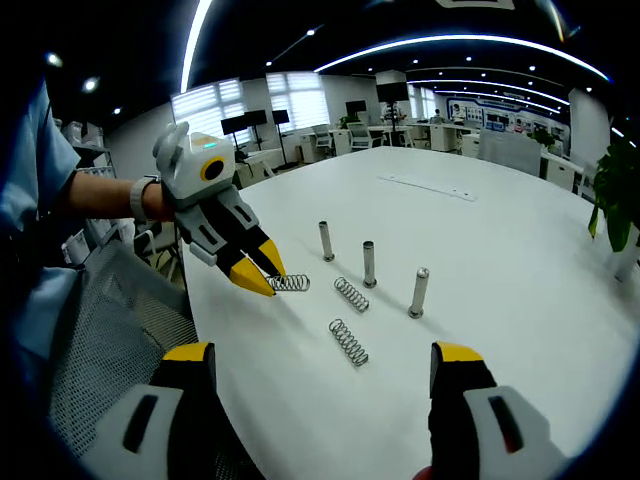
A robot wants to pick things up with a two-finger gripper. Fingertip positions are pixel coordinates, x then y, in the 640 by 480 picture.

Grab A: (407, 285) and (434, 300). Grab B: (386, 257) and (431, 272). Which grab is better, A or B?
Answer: A

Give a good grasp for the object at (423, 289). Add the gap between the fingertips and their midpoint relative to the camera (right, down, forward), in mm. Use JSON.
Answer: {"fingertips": [[398, 291], [438, 297]], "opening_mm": 42, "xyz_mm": [94, 47, 192]}

